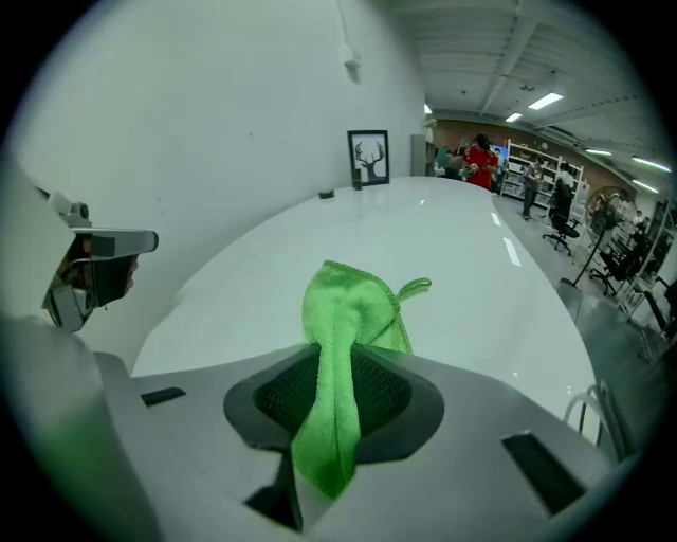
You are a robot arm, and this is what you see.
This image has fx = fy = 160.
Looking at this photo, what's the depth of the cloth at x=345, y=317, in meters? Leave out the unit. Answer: 0.114
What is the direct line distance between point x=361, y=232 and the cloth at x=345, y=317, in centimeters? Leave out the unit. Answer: 19.1
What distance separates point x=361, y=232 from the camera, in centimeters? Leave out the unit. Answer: 27.3
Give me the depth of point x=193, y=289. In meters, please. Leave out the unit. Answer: 0.203
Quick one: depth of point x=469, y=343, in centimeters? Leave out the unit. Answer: 10.5
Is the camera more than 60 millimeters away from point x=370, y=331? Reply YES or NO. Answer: YES.
